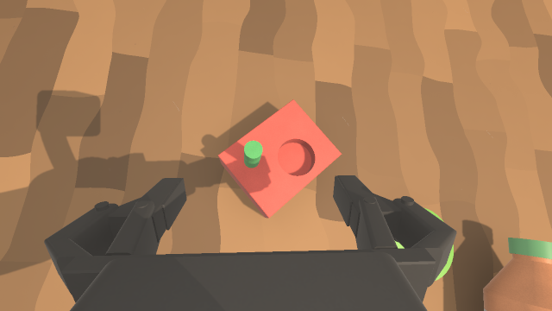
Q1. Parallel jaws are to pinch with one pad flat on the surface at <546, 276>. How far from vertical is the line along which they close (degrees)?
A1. around 48 deg

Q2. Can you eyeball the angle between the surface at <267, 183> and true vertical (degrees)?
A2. around 90 deg

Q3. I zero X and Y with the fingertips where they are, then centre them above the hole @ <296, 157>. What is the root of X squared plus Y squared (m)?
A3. around 0.05 m

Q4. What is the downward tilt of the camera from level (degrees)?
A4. around 74 deg

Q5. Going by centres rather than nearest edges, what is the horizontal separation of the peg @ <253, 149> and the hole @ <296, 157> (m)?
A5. around 0.04 m

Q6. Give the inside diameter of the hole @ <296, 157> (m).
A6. around 0.03 m

